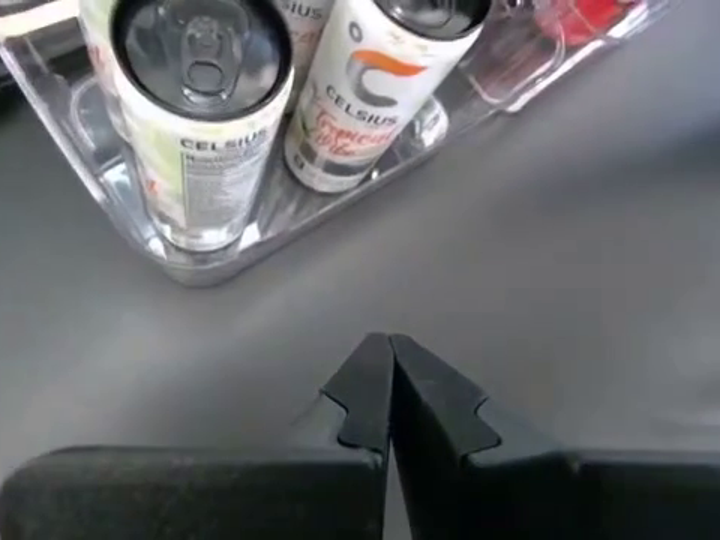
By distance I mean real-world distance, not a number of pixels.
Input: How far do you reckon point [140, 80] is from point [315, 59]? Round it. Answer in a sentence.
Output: I'd say 10 cm.
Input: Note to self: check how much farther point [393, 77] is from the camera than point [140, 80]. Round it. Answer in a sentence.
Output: Depth difference is 5 cm.
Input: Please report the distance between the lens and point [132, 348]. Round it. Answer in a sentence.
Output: Its depth is about 27 cm.
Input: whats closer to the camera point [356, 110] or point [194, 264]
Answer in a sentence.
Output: It's point [356, 110].
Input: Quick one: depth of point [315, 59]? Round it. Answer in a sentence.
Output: Point [315, 59] sits about 22 cm away.
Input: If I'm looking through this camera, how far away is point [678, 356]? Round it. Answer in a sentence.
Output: The depth is 39 cm.
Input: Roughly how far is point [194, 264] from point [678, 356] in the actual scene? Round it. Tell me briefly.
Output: 37 cm or so.
